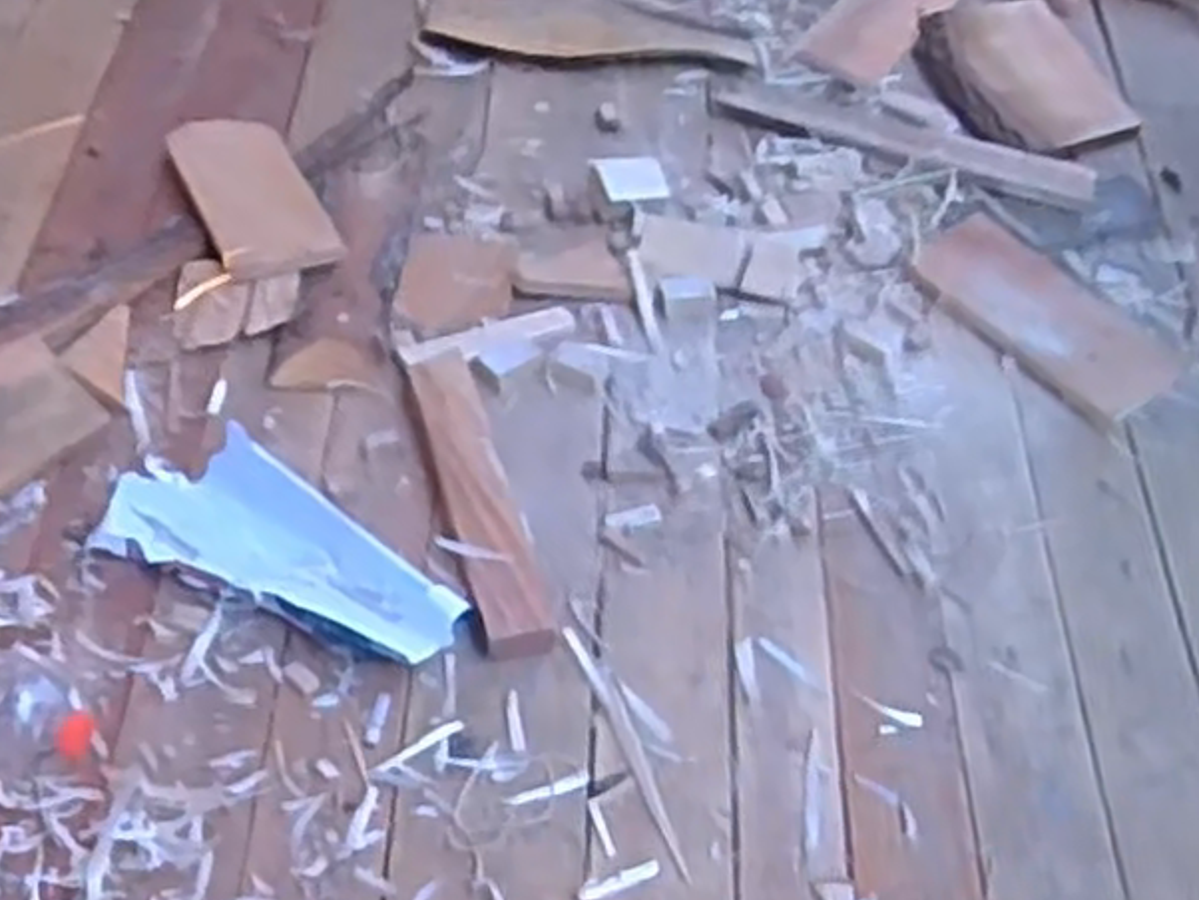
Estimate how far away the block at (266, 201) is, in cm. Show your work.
Edges: (213, 120), (292, 274)
Real size ≈ 15.0 cm
Size in pixels = √((292 − 213)² + (274 − 120)²) = 173 px
Focal length ≈ 1420 px
Depth = focal length × real size ÷ size in pixels = 1420 × 15.0 ÷ 173 = 123.1 cm
